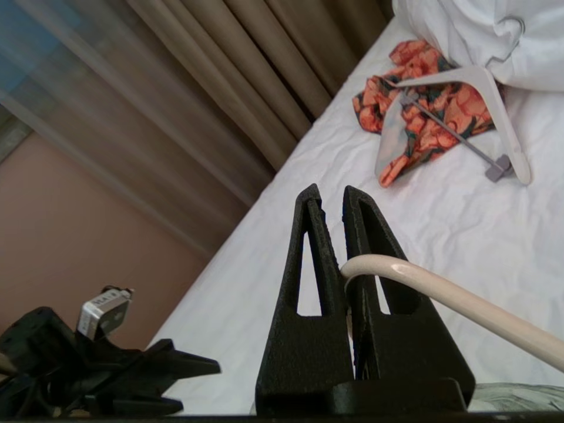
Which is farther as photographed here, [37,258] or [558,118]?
[37,258]

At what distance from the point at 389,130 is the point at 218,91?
35.15 inches

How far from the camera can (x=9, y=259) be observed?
138.6 cm

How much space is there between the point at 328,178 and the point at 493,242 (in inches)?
17.49

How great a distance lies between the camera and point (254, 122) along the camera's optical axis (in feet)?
5.278

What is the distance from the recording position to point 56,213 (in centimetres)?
143.3

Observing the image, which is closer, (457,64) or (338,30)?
(457,64)

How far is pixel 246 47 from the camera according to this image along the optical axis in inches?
60.66

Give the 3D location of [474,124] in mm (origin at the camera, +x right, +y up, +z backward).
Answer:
(388, 176, -732)

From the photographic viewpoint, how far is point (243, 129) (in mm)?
1646

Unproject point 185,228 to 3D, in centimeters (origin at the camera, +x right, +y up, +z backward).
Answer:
(-42.0, -7.7, -169.6)

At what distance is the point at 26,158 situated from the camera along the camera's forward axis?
136.0 centimetres

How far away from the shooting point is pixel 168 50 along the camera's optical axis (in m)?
1.518

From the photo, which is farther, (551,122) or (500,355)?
(551,122)

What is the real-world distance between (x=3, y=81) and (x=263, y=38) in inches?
36.37

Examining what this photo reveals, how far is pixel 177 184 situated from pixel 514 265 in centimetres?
136.7

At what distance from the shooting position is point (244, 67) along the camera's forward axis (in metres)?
1.580

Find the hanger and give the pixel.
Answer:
(493, 328)
